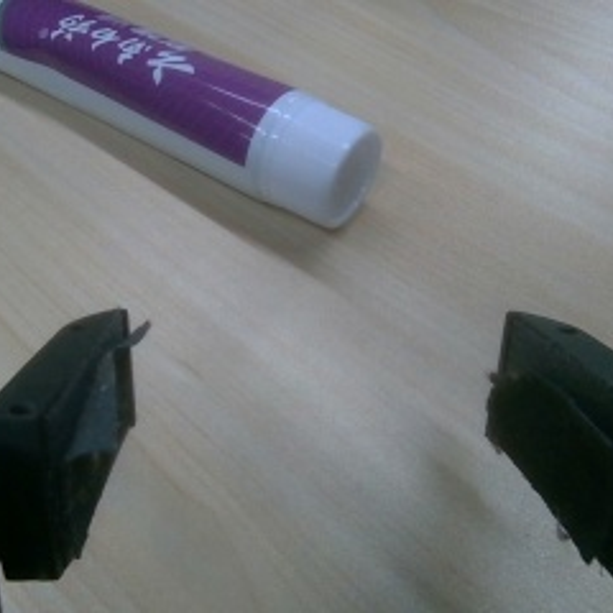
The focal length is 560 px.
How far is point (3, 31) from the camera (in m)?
0.174
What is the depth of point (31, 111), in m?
0.186
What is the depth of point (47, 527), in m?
0.065
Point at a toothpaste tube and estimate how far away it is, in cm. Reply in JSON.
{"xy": [238, 123], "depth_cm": 13.5}
